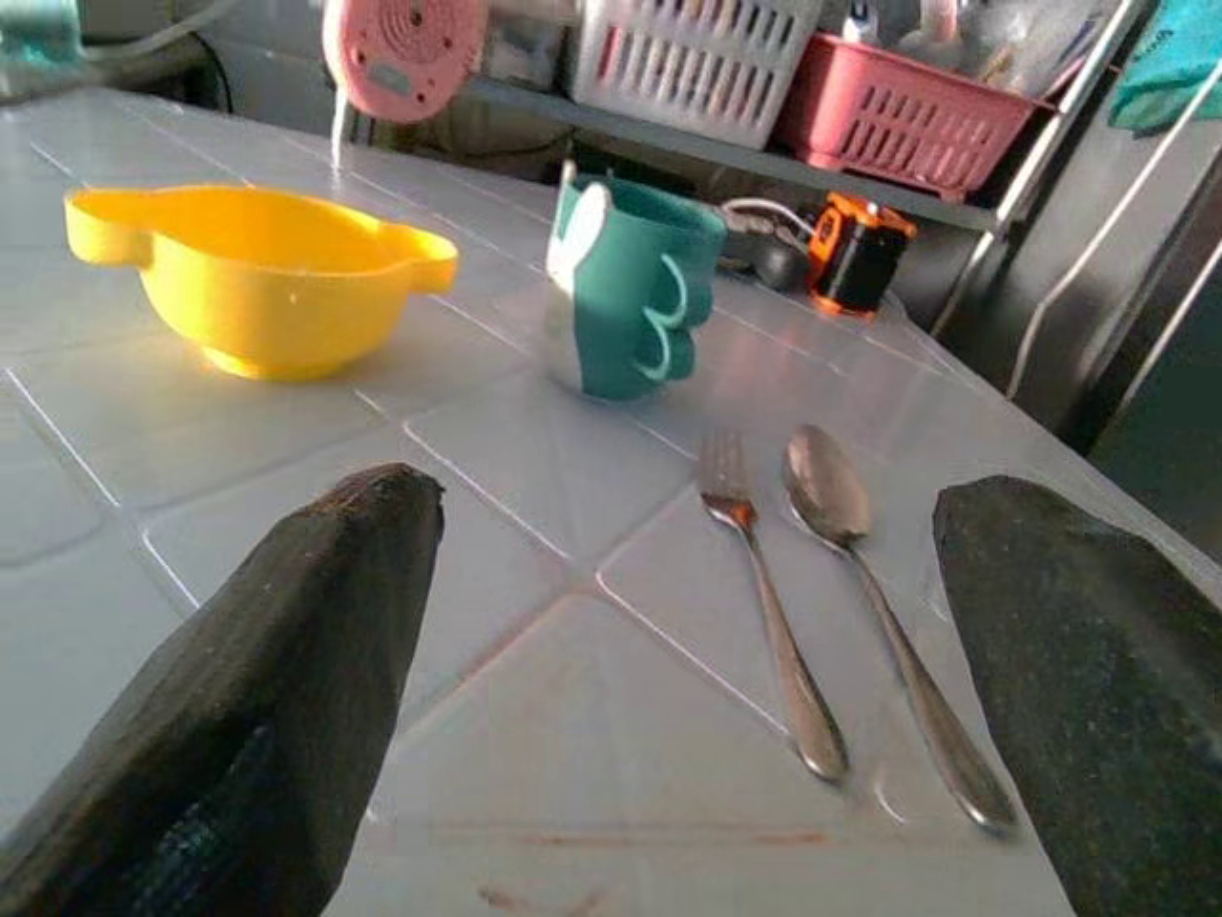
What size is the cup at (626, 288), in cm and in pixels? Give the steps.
Real span ~ 11.3 cm
Edges: (605, 398), (647, 186)
Apparent span = sqrt((647 - 605)**2 + (398 - 186)**2) = 216 px
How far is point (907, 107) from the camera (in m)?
0.796
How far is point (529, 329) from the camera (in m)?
0.439
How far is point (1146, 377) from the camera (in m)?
0.761
